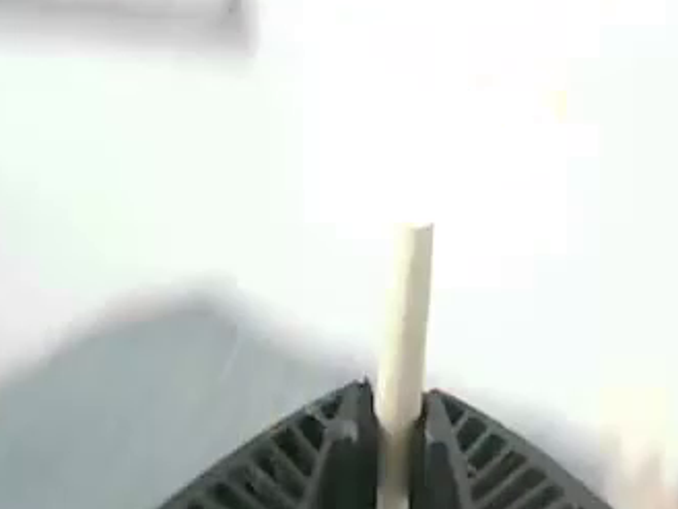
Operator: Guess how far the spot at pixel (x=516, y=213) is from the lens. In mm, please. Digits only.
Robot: 573
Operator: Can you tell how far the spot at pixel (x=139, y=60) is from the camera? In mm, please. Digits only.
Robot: 773
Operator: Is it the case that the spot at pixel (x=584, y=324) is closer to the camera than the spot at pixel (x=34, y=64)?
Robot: yes
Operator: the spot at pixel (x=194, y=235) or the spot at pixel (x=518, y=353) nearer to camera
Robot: spot at pixel (x=518, y=353)
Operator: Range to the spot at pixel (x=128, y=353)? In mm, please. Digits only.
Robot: 700
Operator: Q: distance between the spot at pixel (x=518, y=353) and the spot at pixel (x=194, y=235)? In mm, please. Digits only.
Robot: 321
